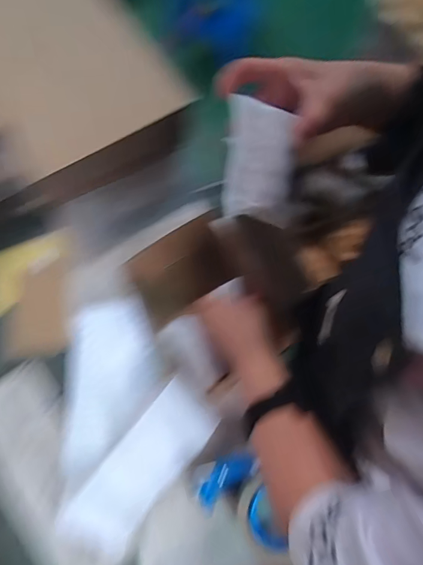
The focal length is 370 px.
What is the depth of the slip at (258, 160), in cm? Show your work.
Endpoints: (260, 101), (253, 216)
Real span ≈ 10.2 cm
Span in the image = √((260 − 253)² + (216 − 101)²) = 115 px
Depth = focal length × real span / span in the image = 370 × 10.2 / 115 = 32.8 cm
